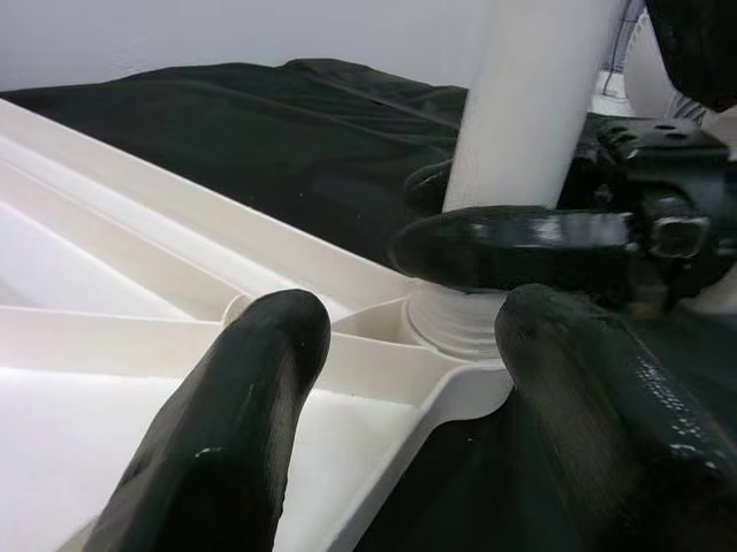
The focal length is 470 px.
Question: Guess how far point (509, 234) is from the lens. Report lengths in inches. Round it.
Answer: 5

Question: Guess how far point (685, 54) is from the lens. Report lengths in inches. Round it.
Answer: 5

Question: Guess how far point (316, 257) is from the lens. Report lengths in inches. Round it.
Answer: 9

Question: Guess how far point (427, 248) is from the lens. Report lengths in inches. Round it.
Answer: 6

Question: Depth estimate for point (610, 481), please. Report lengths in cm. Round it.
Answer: 6

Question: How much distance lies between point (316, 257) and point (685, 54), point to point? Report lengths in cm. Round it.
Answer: 16

